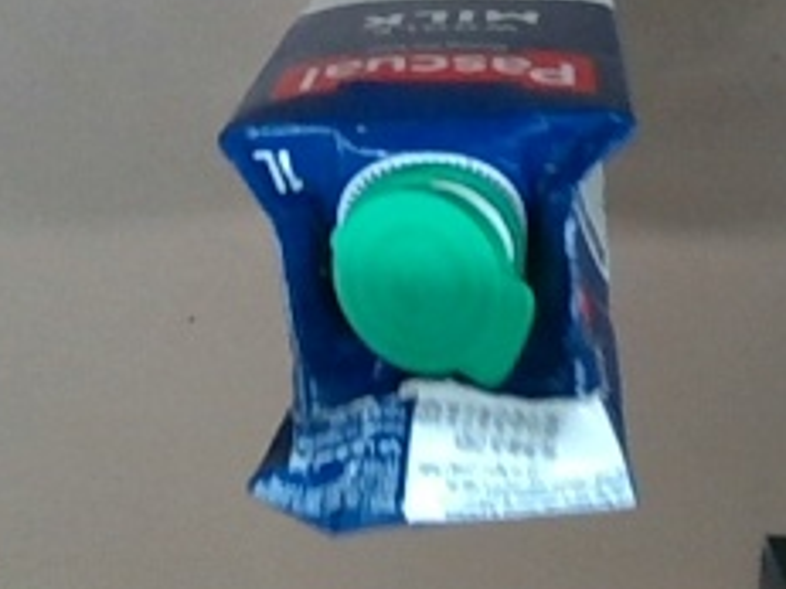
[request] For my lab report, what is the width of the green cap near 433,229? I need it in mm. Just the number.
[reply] 30
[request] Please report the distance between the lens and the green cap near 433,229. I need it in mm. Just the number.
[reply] 205
